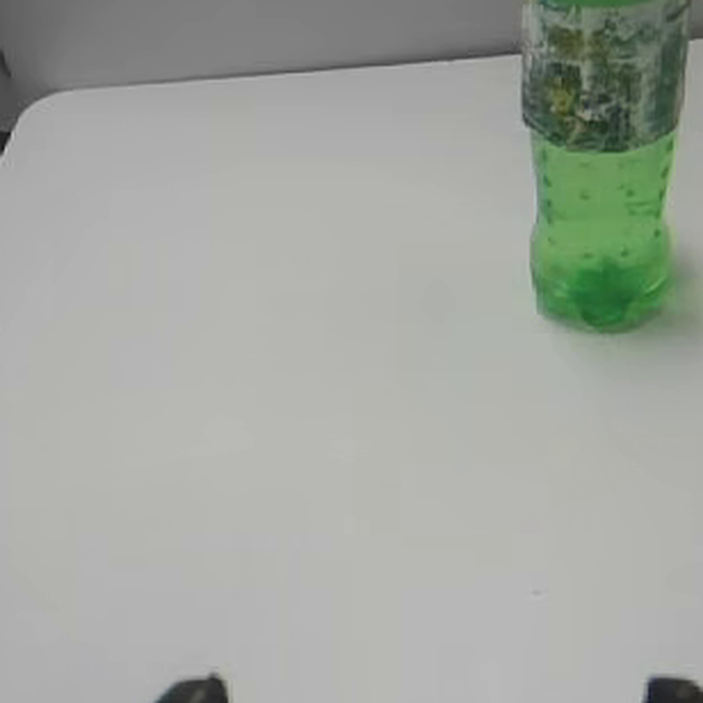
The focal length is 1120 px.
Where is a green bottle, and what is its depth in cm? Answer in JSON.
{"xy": [608, 17], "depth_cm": 35.4}
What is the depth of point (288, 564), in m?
0.385
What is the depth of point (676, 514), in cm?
38.5
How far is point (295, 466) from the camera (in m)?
0.415
